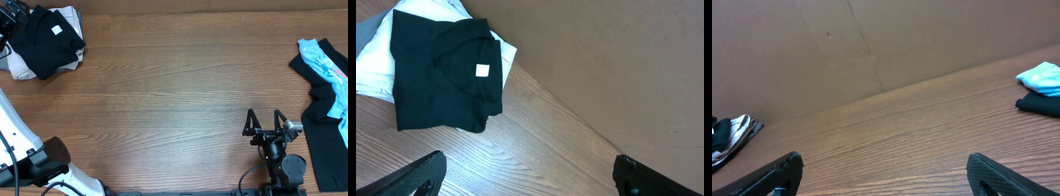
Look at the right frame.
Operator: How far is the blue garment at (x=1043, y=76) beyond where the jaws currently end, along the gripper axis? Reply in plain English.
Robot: I'd say 10.8 inches.
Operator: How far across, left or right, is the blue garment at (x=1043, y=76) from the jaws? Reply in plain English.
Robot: Looks like 12.8 inches to the right.
